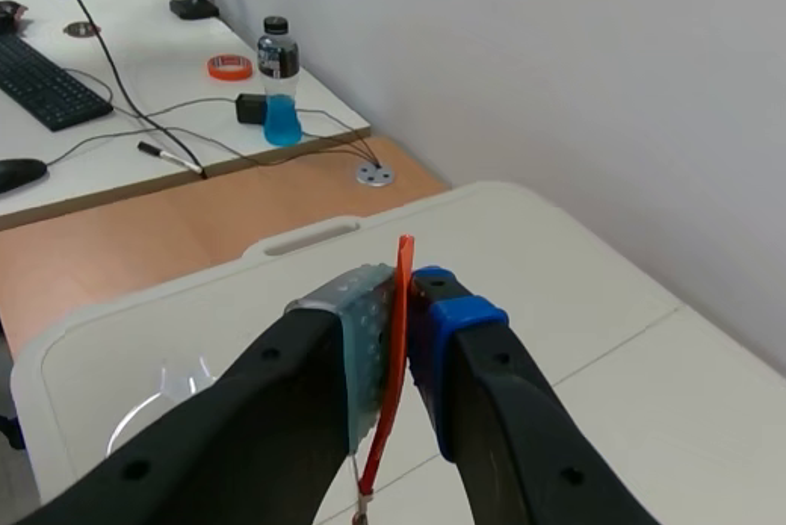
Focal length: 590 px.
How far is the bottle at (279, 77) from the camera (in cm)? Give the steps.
True size ≈ 22.2 cm
Opposite edges: (277, 17), (282, 145)
Size in the image = sqrt((282 - 277)^2 + (145 - 17)^2) = 128 px
Depth = focal length * true size / size in the image = 590 * 22.2 / 128 = 102.3 cm
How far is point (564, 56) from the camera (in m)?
0.763
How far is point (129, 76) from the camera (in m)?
1.194
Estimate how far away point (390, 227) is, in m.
0.626
